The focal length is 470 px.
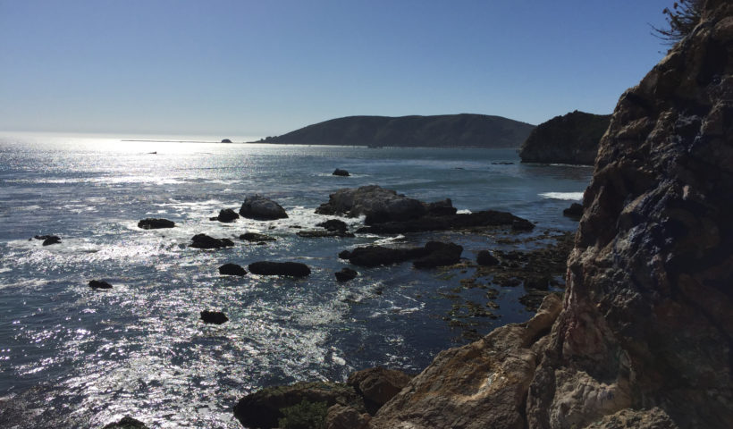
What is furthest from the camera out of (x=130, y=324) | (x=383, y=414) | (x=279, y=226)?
(x=279, y=226)

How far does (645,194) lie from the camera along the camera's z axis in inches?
219

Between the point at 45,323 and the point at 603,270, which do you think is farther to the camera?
the point at 45,323

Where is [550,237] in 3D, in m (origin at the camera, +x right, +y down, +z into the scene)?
(11.85, 1.47, 30.11)

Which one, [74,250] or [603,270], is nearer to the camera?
[603,270]

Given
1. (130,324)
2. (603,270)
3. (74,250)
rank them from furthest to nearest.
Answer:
(74,250) > (130,324) > (603,270)

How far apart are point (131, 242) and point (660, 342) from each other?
29262mm

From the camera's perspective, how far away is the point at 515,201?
49469mm

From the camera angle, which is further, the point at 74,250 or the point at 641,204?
the point at 74,250

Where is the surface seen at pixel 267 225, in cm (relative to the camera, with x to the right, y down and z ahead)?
(-737, 83, 3481)

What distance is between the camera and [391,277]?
70.0ft

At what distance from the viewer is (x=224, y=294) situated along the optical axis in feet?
61.5

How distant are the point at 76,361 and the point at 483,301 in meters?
13.4

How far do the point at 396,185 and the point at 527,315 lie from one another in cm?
5217

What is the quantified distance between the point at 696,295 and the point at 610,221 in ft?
5.43

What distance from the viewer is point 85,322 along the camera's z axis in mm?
15820

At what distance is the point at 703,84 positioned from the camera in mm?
5414

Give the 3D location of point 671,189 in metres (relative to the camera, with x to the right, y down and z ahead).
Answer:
(3.40, -0.28, 5.20)

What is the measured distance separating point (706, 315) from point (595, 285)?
1.23 metres

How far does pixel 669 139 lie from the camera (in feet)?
18.4

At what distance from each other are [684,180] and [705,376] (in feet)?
6.75

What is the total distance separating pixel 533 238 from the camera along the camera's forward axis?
29938 mm

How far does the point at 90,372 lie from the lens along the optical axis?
40.5 ft
